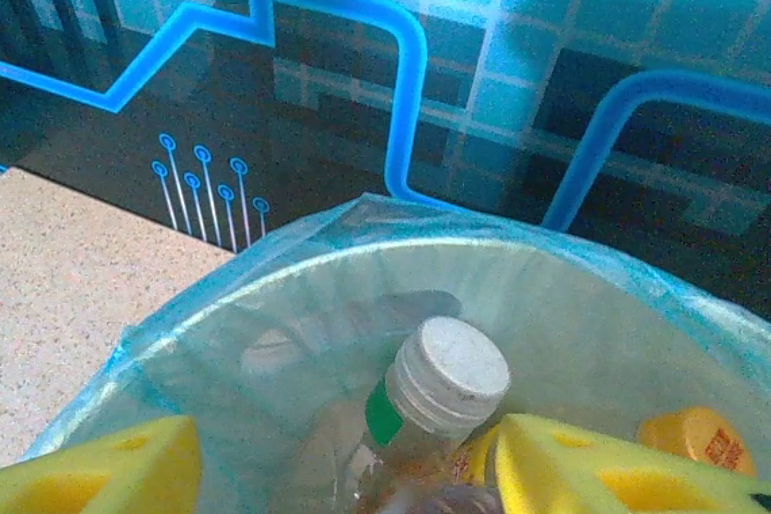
Counting pixel columns from the left edge, does the white cap at [447, 382] sit in a lower-numbered column than the orange cap at [697, 434]? Answer: Yes.
After a horizontal flip of the picture, would the white cap at [447, 382] sit further to the left or right than the orange cap at [697, 434]? Answer: Right.
